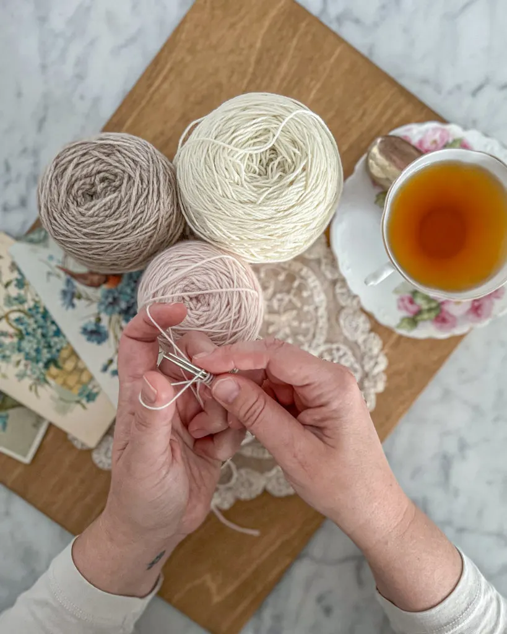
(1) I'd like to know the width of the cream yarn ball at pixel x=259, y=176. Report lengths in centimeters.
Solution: ~10.2 centimeters
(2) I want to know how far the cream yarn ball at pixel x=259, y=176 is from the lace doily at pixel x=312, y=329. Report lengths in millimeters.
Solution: ~138 millimeters
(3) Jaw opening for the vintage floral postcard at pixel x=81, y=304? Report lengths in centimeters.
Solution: ~7.3 centimeters
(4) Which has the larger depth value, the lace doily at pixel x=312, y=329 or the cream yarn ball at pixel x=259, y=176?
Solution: the lace doily
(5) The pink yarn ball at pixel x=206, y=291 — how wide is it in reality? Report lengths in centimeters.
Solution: ~7.9 centimeters
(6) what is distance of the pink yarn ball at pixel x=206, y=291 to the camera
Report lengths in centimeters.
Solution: ~48.2 centimeters
